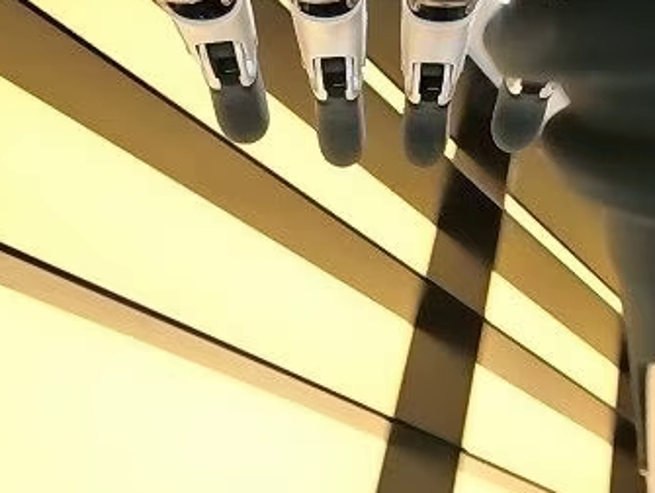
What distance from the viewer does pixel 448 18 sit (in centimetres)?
14.7

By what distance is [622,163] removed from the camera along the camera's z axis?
7.5cm

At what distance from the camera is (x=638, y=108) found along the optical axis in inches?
2.75

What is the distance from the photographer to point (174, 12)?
0.382 ft

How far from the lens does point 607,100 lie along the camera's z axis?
0.236 feet
